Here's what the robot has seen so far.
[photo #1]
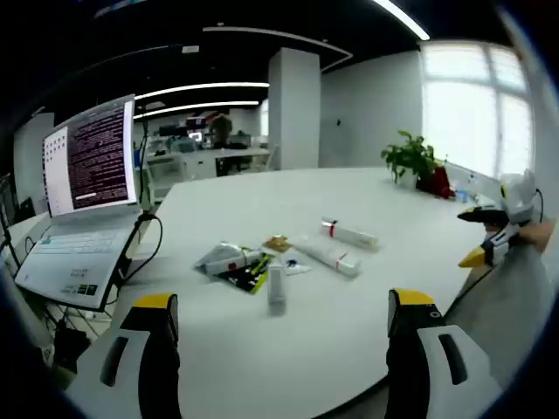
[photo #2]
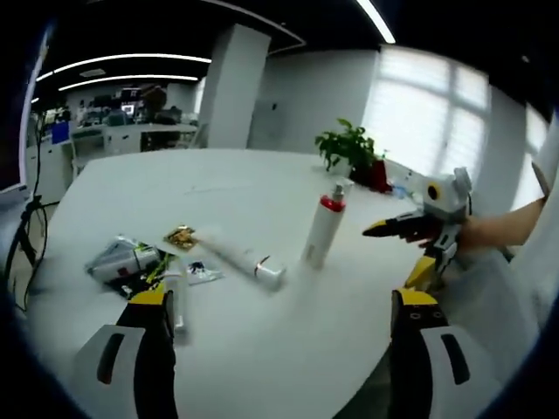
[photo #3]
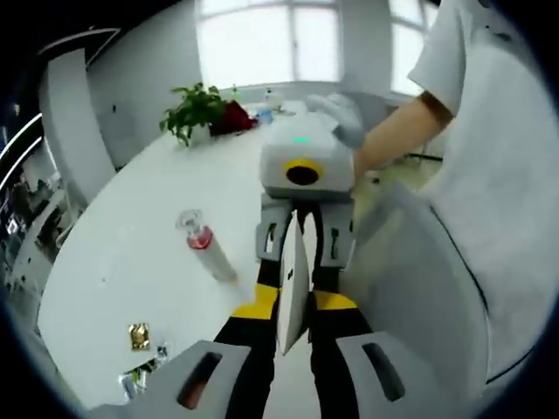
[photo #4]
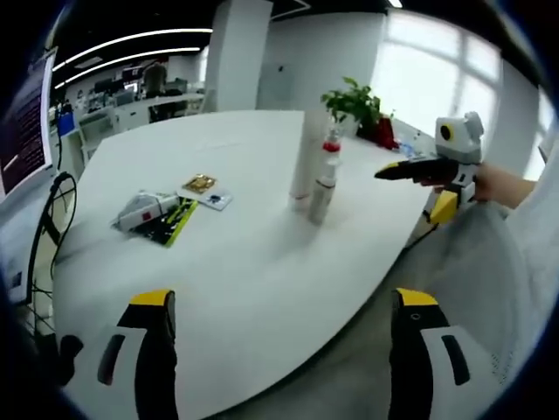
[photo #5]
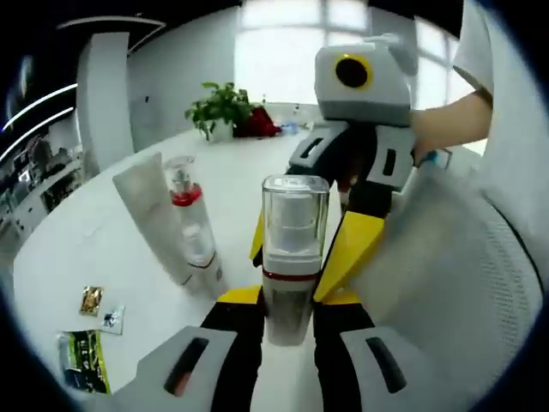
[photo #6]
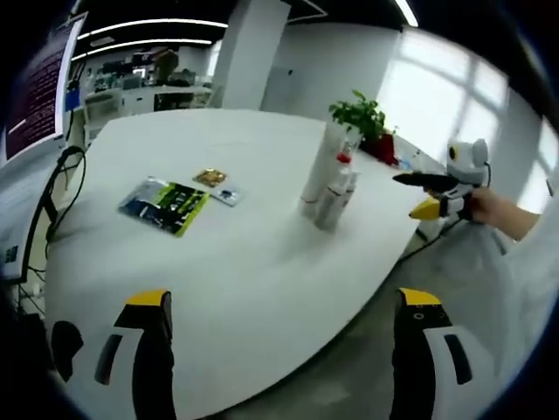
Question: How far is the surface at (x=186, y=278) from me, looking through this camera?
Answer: roughly 0.20 m

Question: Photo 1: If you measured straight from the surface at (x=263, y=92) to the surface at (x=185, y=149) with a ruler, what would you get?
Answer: roughly 3.62 m

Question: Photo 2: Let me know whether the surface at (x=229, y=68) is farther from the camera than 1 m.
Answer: yes

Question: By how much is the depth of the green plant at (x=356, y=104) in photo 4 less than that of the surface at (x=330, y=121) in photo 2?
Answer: 1.74 m

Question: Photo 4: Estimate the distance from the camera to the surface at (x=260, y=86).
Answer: roughly 3.26 m

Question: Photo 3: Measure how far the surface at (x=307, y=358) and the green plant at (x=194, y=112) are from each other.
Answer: roughly 1.01 m

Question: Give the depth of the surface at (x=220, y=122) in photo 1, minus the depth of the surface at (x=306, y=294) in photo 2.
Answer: 3.54 m

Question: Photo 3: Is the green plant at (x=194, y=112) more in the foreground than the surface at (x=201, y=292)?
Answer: no

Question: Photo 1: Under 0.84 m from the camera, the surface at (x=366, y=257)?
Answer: yes

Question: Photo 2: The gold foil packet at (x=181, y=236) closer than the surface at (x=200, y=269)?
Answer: no

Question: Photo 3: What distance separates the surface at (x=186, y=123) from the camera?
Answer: roughly 0.77 m

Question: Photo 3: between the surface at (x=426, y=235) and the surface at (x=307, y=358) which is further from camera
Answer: the surface at (x=307, y=358)

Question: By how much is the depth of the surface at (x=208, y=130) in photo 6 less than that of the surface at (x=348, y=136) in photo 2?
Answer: 0.35 m

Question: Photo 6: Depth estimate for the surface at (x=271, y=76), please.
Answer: roughly 3.15 m

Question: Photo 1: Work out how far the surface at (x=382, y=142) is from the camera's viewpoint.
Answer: roughly 2.58 m

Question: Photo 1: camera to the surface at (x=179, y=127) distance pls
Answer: roughly 4.49 m

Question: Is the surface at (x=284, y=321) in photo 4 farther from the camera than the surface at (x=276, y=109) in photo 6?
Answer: no

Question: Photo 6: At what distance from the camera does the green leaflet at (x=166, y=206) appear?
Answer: roughly 0.28 m

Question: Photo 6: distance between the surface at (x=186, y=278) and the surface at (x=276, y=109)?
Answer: roughly 3.75 m

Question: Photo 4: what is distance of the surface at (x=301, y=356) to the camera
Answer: roughly 0.16 m

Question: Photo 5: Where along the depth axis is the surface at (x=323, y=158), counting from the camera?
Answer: roughly 0.12 m

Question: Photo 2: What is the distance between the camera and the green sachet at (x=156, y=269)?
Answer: roughly 0.23 m

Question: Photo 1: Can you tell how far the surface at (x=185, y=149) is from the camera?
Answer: roughly 3.52 m

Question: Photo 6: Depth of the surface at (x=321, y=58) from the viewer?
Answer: roughly 2.31 m

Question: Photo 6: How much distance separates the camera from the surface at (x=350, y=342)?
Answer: roughly 0.20 m

